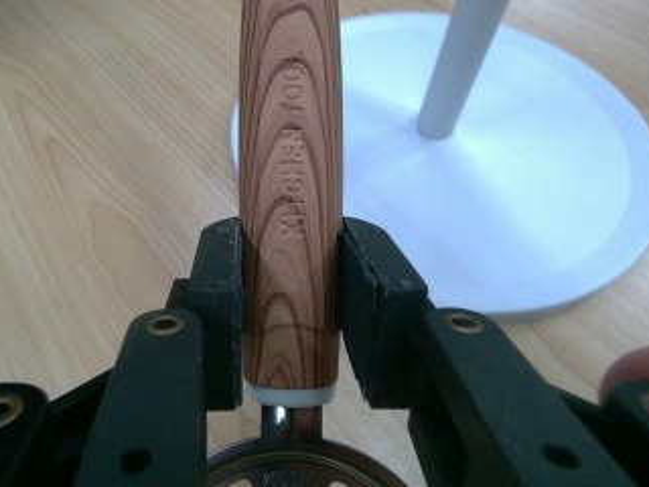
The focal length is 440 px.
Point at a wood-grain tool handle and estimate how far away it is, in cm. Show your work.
Pixel: (291, 197)
Endpoints: (240, 194), (341, 194)
Size in pixels = 341 - 240 = 101 px
Real size ≈ 2.2 cm
Distance from the camera = focal length * real size / size in pixels = 440 * 2.2 / 101 = 9.6 cm
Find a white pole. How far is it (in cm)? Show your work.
Pixel: (449, 92)
Endpoints: (439, 57), (476, 73)
Size in pixels = sqrt((476 - 439)^2 + (73 - 57)^2) = 40 px
Real size ≈ 1.7 cm
Distance from the camera = focal length * real size / size in pixels = 440 * 1.7 / 40 = 18.7 cm
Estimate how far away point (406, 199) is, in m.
0.202
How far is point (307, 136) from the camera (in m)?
0.093
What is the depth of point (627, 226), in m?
0.189
